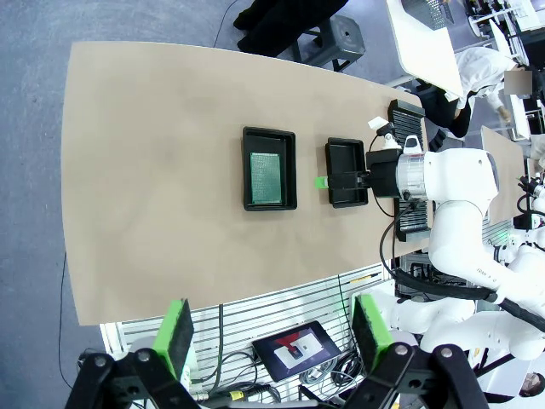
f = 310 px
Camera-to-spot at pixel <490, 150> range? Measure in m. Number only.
1.561

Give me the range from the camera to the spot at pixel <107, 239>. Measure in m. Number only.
0.543

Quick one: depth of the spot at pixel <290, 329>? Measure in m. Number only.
0.925

